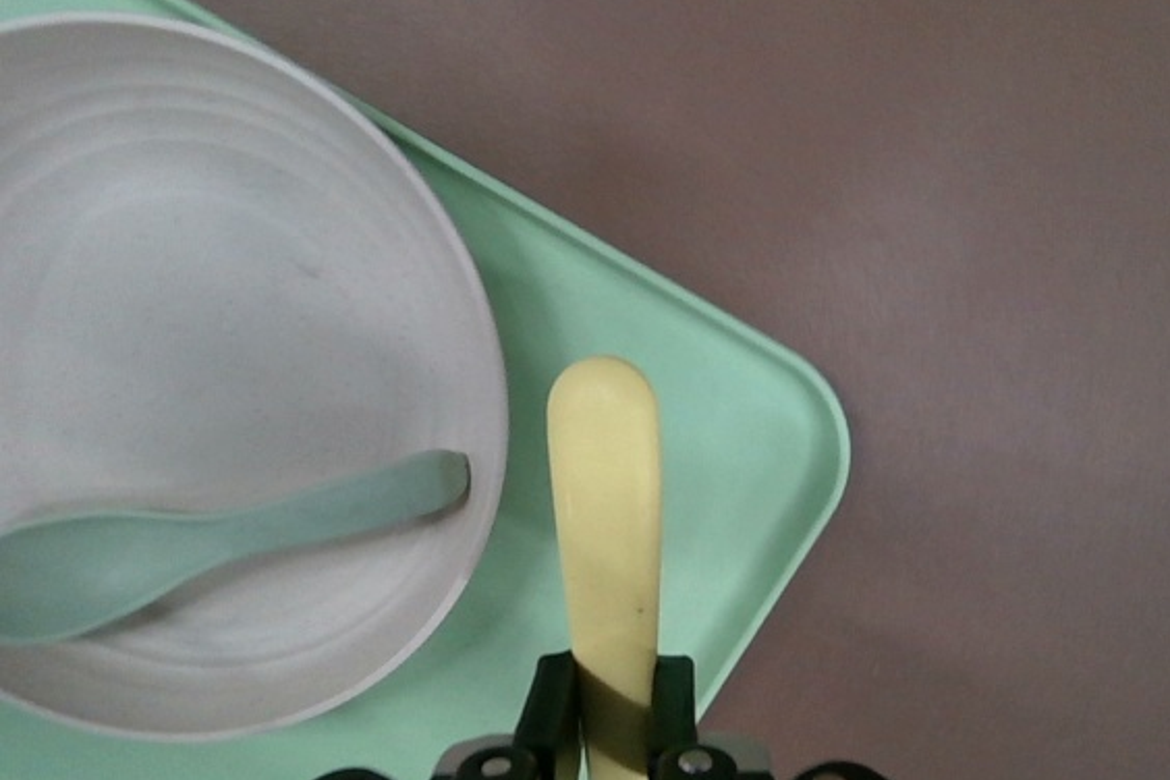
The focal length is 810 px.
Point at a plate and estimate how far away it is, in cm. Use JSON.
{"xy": [245, 318], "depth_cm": 23.4}
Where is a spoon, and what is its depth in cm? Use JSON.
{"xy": [75, 573], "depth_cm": 24.1}
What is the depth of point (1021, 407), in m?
0.240
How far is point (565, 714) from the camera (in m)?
0.138
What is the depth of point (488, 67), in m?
0.227
